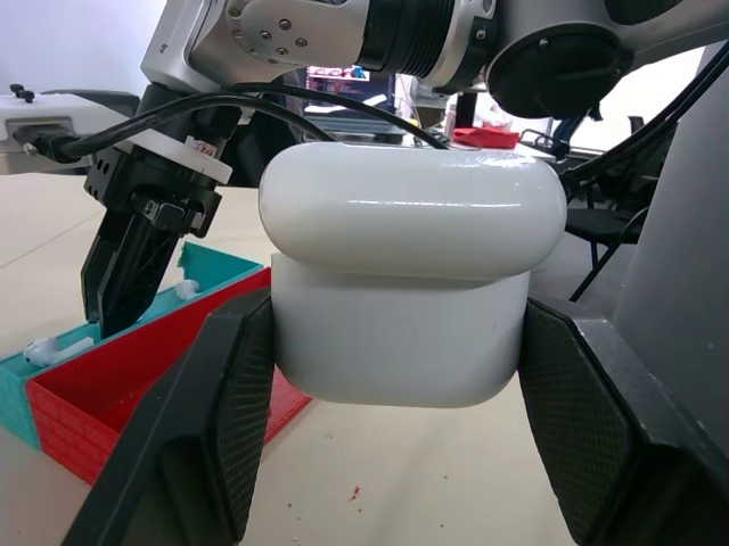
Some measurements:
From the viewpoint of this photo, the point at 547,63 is 23cm away.
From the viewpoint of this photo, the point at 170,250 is 25cm away.
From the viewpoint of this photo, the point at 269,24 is 22cm away.
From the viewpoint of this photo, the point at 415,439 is 24cm away.
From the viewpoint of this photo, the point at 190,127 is 23cm away.
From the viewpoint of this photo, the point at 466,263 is 7cm away.
